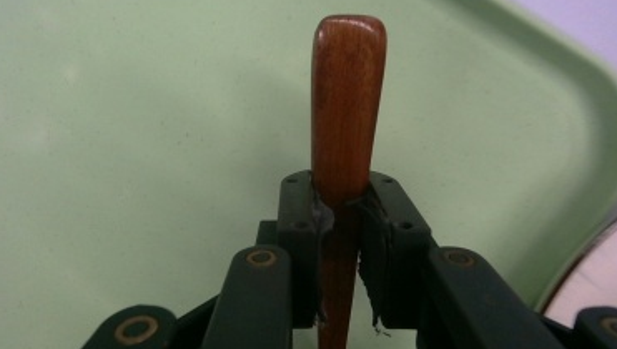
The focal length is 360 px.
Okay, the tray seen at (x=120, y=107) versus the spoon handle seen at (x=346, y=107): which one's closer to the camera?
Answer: Going with the spoon handle.
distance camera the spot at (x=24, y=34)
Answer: The depth is 16cm.
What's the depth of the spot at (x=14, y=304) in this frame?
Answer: I'd estimate 17cm.
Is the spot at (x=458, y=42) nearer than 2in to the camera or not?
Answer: no
